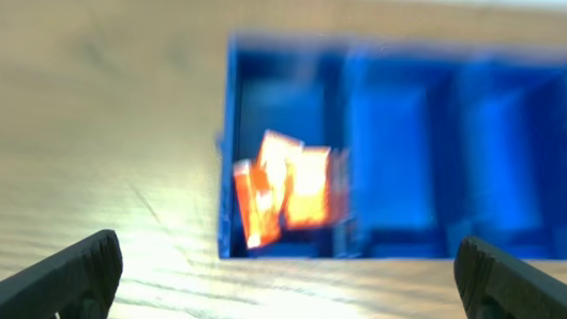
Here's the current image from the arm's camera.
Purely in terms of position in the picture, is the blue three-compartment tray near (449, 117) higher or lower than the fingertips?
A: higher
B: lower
A
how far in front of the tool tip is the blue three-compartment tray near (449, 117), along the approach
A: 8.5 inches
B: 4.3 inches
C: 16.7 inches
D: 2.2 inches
A
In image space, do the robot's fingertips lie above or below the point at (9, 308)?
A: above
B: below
A
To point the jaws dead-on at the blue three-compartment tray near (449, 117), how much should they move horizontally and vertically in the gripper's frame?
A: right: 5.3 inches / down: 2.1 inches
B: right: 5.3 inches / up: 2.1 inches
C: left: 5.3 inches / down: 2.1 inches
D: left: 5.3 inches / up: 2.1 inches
A
